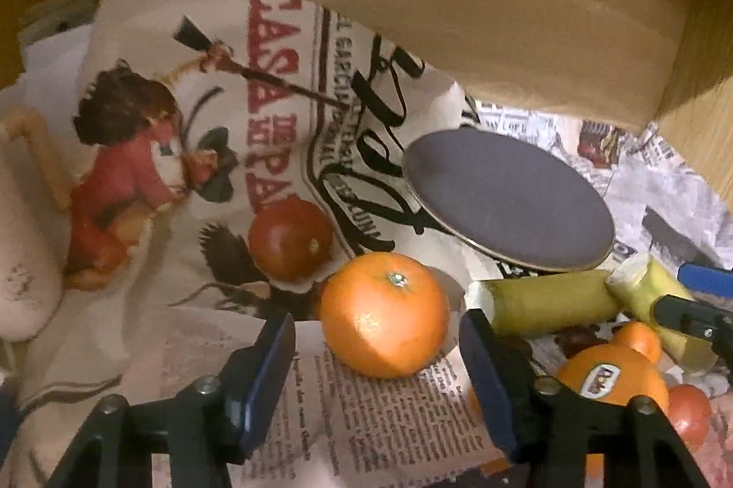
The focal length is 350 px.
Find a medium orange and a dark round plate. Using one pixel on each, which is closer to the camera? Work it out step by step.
Medium orange: pixel (382, 305), depth ≈ 14.9 cm
Dark round plate: pixel (510, 199), depth ≈ 29.0 cm
Comparison: 14.9 < 29.0
Answer: medium orange
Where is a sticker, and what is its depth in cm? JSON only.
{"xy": [602, 378], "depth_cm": 11.6}
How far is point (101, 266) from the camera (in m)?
0.193
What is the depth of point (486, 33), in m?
0.341
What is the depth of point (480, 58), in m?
0.360
